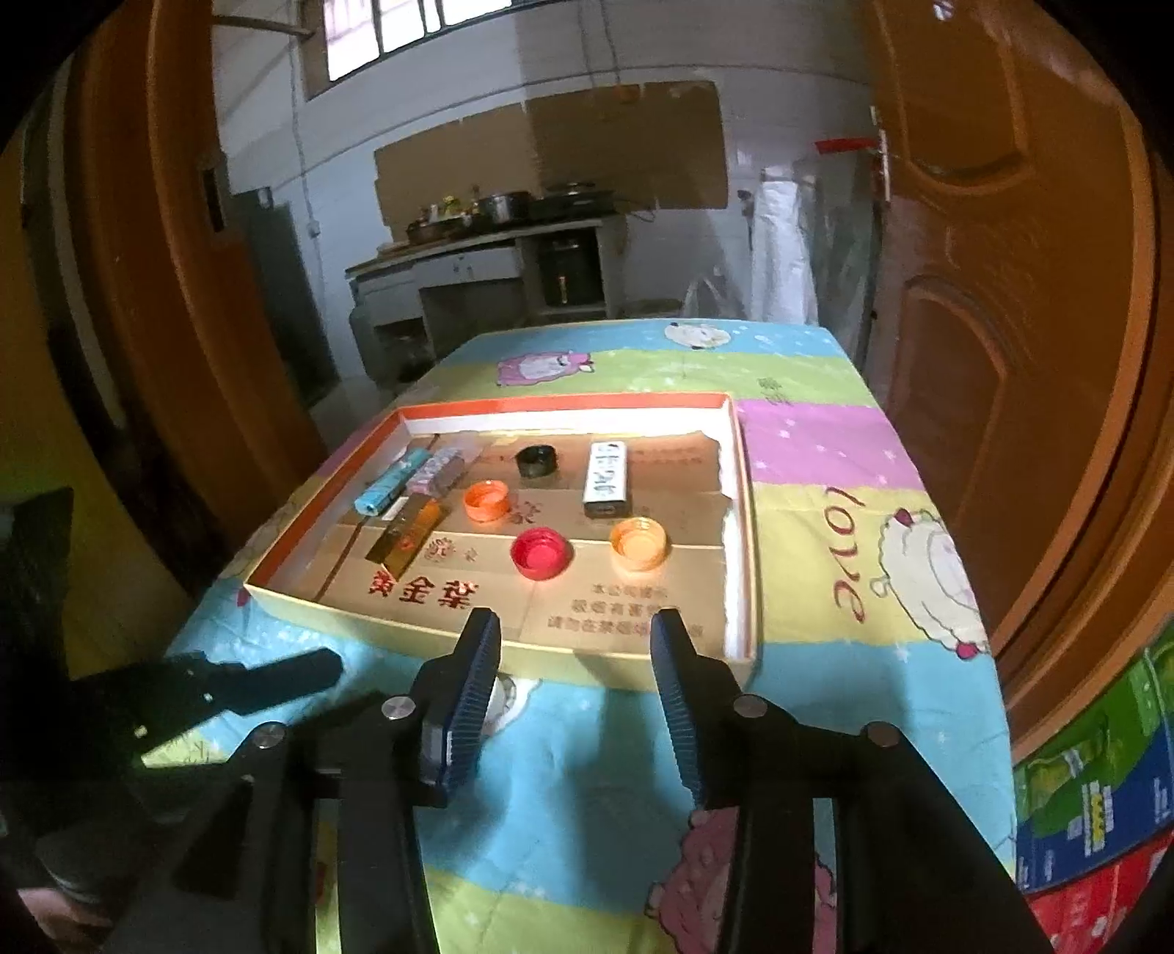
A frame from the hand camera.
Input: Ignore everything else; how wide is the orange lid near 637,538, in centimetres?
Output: 3.0
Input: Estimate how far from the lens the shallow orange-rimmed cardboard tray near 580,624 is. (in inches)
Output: 8.8
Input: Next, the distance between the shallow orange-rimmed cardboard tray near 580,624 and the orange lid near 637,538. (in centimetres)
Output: 5.8
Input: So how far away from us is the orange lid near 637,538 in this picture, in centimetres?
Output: 24.9
